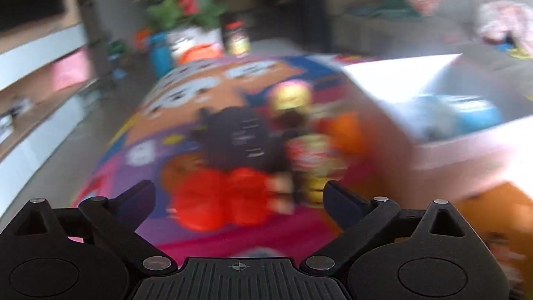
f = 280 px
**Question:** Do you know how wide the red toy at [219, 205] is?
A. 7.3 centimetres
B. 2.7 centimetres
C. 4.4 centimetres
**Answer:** C

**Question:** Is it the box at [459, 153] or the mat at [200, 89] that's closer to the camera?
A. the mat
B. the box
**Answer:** B

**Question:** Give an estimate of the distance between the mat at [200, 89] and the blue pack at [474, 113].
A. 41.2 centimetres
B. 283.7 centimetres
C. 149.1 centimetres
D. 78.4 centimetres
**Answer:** A

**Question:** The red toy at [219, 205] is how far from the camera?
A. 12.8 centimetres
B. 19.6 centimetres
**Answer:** B

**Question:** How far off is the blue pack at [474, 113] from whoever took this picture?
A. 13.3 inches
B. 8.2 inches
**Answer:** B

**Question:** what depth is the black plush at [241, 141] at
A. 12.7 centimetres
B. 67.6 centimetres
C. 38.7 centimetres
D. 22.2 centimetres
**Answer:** D

